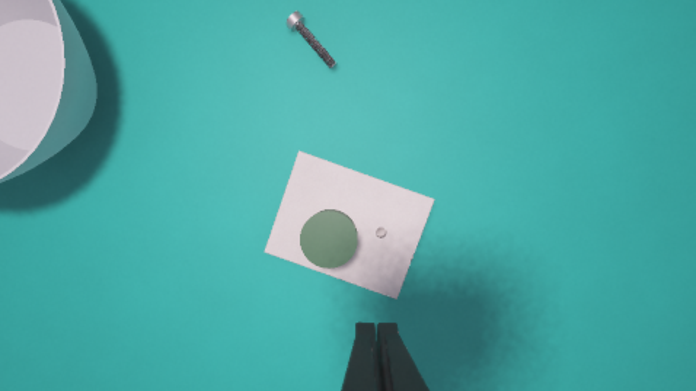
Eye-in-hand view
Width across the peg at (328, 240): 3.3 cm
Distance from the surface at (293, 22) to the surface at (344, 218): 12.2 cm
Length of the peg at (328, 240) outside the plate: 1.9 cm
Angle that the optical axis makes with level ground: 88°
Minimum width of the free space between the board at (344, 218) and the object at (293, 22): 5.3 cm
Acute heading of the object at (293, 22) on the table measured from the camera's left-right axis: 49°
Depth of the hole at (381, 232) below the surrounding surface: 0.9 cm
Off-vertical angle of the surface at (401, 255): 90°
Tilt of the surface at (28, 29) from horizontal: 0°
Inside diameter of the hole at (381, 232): 0.7 cm
